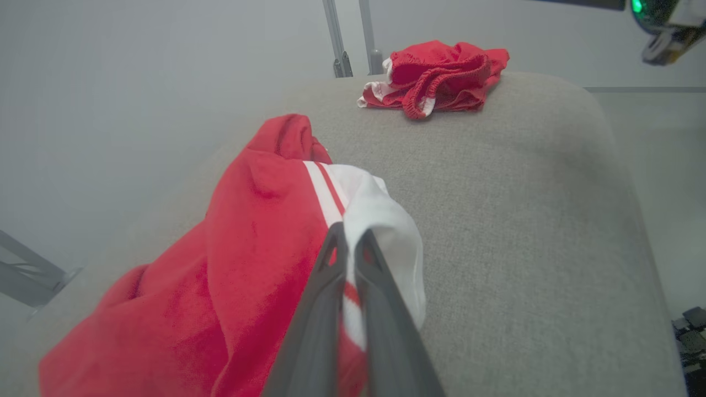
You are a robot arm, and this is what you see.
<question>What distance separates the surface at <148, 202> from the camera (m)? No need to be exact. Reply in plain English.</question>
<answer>It's about 0.56 metres away.</answer>
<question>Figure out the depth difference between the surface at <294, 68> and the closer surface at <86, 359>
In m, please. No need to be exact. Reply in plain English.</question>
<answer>My estimate is 0.71 metres.</answer>
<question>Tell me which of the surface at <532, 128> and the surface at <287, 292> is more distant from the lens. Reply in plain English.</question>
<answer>I think the surface at <532, 128>.</answer>
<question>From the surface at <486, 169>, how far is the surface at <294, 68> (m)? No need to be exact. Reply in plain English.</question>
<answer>Estimated: 0.78 metres.</answer>
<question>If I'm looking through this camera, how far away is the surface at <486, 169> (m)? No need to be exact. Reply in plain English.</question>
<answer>Close to 0.24 metres.</answer>
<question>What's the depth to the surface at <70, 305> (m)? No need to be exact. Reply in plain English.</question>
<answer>Approximately 0.22 metres.</answer>
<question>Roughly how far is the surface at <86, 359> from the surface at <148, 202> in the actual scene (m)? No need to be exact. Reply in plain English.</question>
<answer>Best guess: 0.54 metres.</answer>
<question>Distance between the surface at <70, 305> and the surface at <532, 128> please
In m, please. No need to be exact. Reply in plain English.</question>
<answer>It comes to 0.46 metres.</answer>
